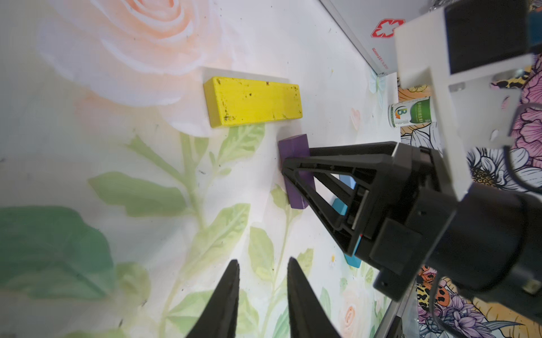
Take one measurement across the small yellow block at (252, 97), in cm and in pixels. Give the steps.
Real span: about 2.9 cm
Edge pixels: (250, 80), (255, 122)
Span in the image = sqrt((255 - 250)^2 + (122 - 80)^2) = 42 px
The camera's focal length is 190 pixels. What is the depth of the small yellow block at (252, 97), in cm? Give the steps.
Depth = focal length * real span / span in the image = 190 * 2.9 / 42 = 13.1 cm
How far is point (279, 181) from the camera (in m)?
0.176
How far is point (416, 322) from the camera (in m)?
0.537
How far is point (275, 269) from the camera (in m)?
0.167
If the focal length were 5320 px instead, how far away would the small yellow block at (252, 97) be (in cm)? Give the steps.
Depth = focal length * real span / span in the image = 5320 * 2.9 / 42 = 367.3 cm
